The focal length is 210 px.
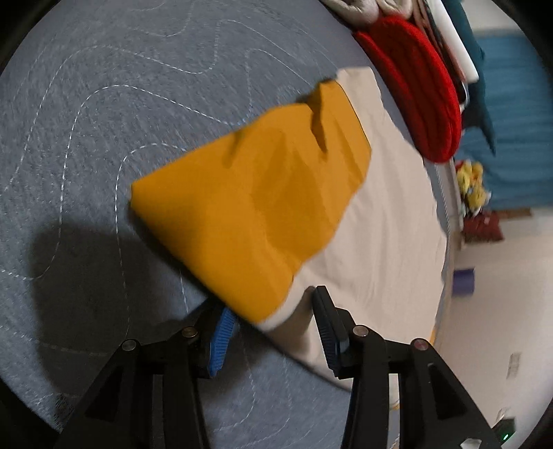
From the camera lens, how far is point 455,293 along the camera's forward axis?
1138mm

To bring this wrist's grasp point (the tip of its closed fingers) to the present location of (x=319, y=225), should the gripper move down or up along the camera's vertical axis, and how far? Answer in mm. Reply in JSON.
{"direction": "up", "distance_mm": 40}

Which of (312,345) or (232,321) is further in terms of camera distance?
(312,345)

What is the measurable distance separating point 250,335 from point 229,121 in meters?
0.135

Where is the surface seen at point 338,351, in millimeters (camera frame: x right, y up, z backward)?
(24, -45, -71)

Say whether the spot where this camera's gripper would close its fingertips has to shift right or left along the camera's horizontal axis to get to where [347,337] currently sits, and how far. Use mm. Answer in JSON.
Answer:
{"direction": "right", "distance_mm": 29}

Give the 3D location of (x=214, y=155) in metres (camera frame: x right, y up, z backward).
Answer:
(-0.032, 0.040, -0.099)

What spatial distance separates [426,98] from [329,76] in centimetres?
52.9

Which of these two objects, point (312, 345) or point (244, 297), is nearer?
point (244, 297)

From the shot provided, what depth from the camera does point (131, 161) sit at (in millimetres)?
82

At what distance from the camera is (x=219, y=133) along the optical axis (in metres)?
0.116

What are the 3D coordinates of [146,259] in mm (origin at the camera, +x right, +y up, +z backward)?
(-60, -11, -85)

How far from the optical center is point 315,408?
148 millimetres

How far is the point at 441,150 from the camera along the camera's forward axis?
55.5 cm

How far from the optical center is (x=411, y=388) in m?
0.047

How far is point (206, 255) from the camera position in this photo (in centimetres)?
8.7

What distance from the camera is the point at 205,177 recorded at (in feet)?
0.303

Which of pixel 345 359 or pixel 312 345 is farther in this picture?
pixel 312 345

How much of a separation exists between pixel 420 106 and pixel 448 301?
1.022 meters

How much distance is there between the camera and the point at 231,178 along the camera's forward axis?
0.099 meters

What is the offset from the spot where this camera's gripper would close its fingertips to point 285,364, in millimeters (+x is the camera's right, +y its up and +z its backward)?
(7, -57, -1)

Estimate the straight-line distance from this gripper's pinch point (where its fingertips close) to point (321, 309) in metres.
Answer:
0.036

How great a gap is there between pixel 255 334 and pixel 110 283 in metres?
0.087

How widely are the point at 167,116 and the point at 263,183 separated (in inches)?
2.74

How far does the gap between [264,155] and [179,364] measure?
0.104 metres
